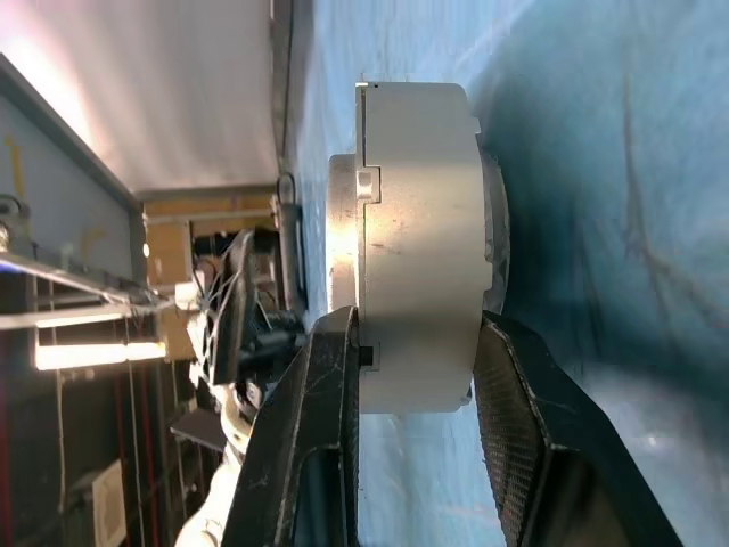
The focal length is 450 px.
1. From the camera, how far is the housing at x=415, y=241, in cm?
8.9 centimetres
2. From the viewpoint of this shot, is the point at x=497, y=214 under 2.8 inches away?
No
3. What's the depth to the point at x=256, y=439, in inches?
2.6 inches
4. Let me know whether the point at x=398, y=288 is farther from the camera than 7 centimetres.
Yes
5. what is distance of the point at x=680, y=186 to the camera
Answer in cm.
7.6 centimetres
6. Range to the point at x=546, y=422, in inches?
2.5 inches
